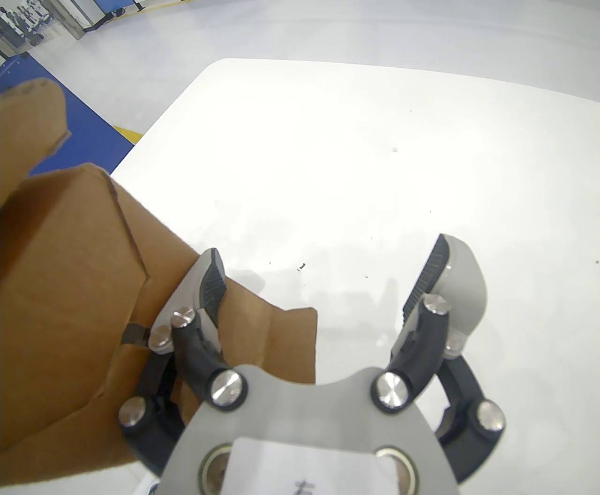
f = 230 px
camera distance: point x=401, y=239 less than point x=161, y=296? (yes/no)
no
camera distance: point x=438, y=192 less than point x=173, y=261? (yes/no)
no
camera distance: point x=365, y=343 less than point x=383, y=58? (yes/no)
yes
Report the depth value at point x=550, y=369. Report lengths in millimetres.
183 mm
how far is it point x=401, y=239 to point x=383, y=58
Report lengths in millimetres.
1712 mm
